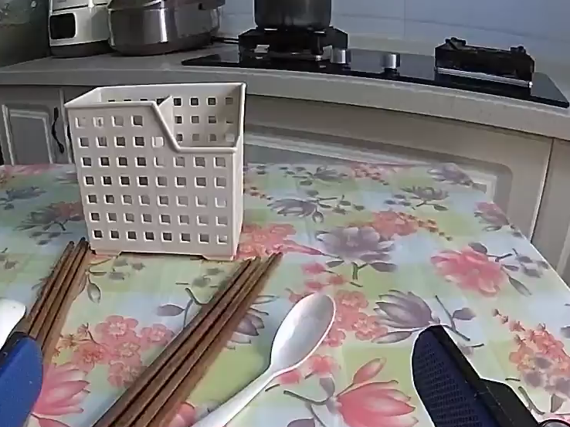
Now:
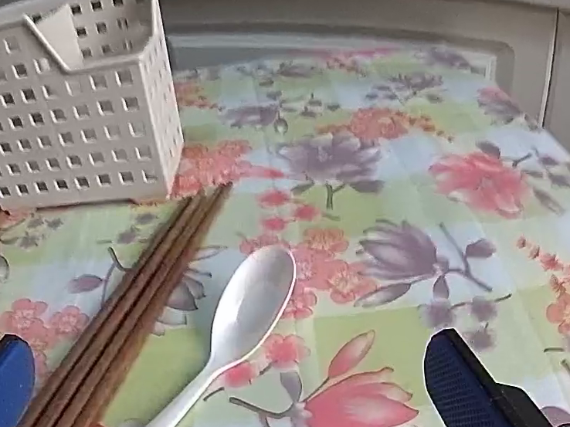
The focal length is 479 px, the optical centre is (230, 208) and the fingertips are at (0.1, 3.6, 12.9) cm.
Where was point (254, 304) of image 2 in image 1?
[302, 333]
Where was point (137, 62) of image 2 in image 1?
[232, 152]
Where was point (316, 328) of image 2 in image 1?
[344, 353]
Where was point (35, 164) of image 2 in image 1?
[131, 217]
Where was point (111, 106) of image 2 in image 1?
[205, 182]
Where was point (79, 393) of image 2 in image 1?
[172, 380]
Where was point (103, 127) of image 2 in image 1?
[194, 196]
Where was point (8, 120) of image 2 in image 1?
[118, 178]
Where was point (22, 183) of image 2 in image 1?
[115, 230]
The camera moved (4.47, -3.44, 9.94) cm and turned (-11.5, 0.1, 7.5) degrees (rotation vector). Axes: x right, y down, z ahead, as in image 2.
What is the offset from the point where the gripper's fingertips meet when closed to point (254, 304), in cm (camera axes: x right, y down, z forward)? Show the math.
Same point in image 1: (302, 333)
Lens distortion: small
Without the rotation = (302, 333) rotated by (11.5, -0.1, -7.5) degrees = (308, 224)
Shift in y = 224 − 304 = -80 px
Pixels from centre = 224 − 208 = 16 px
Depth = (focal length × move down − pixels from centre × move ahead) / shift = (479 × (-3.44) − 16 × 9.94) / (-80) = (-1647.76 − 159.04) / (-80) = -1806.8 / (-80) = 22.6 cm
Right of the camera = (x − centre x) × depth / focal length = (254 − 230) × 22.6 / 479 = 1.1 cm
Down from the camera = (y − centre y) × depth / focal length = (304 − 208) × 22.6 / 479 = 4.5 cm
Offset = (right, down, depth) − fingertips = (1.1, 4.5, 22.6) − (0.1, 3.6, 12.9) = (1.0, 0.9, 9.7) cm
Between the fingers? no
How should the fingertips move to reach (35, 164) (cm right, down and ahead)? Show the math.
Same point in image 1: (131, 217)
Lens distortion: too large to triangulate
Depth by eye ≈ 32.2 cm
Right of the camera ≈ -14.0 cm
Down from the camera ≈ -3.1 cm
Offset = (right, down, depth) − fingertips = (-14.0, -3.1, 32.2) − (0.1, 3.6, 12.9) = (-14.1, -6.7, 19.3) cm
Between the fingers? no
